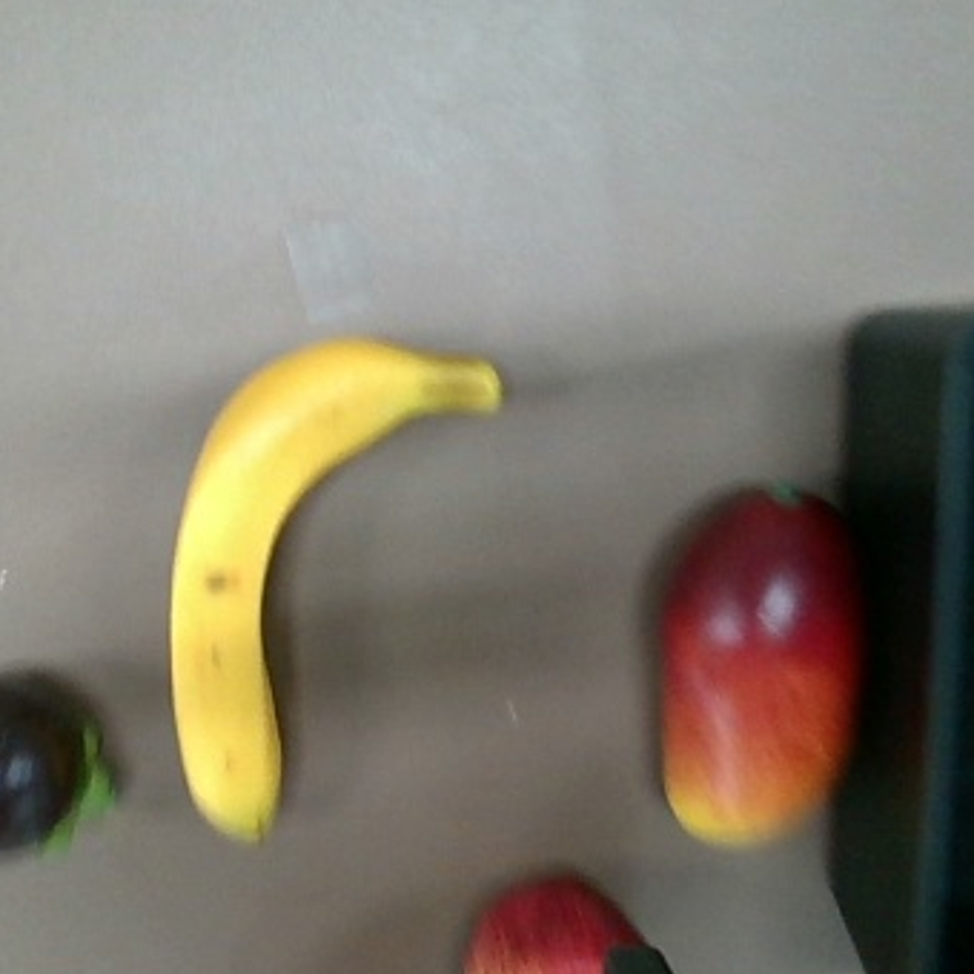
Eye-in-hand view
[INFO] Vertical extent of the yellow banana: 4 centimeters
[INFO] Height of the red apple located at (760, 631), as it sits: 6 centimeters
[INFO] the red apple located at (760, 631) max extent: 12 centimeters
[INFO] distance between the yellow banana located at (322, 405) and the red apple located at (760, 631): 15 centimeters
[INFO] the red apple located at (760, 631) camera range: 33 centimeters
